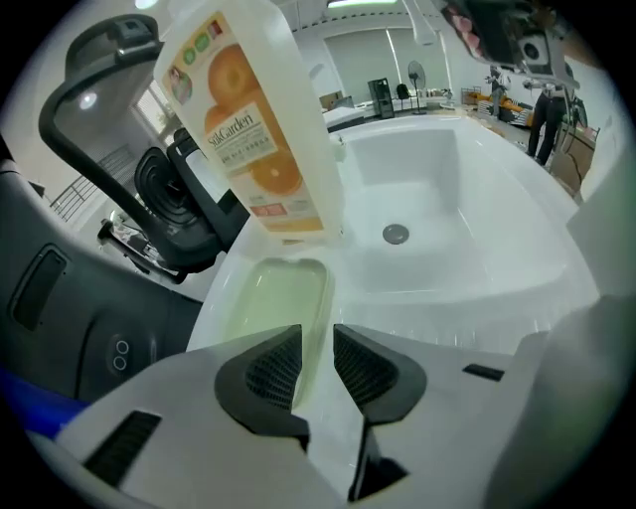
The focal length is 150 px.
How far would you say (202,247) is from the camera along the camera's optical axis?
39.7 centimetres

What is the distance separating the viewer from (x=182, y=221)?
36.8 centimetres

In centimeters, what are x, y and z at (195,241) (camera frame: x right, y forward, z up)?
(-38.2, 38.8, 3.9)

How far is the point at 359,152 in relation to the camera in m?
0.341

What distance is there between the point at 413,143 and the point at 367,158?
0.126 meters

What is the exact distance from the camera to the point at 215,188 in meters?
0.375

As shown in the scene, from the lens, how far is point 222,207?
1.332 ft

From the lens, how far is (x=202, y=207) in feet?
1.219

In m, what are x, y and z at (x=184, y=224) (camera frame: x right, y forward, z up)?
(-0.421, 0.374, 0.093)

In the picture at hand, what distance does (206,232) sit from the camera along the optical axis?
41.4 centimetres

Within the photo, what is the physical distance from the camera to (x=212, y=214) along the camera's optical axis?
394mm

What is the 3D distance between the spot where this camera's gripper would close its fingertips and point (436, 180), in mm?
459

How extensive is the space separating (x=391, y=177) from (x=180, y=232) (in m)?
0.642

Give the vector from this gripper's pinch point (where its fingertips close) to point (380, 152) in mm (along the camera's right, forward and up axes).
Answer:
(150, 218, 314)

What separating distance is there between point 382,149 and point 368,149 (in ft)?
0.117

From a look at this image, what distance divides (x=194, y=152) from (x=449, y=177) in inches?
26.66

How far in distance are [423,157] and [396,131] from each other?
0.321ft

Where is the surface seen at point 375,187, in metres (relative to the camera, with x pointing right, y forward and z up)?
(0.161, 0.394, 0.190)

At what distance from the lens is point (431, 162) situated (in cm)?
30.2

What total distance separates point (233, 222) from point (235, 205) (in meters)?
0.056
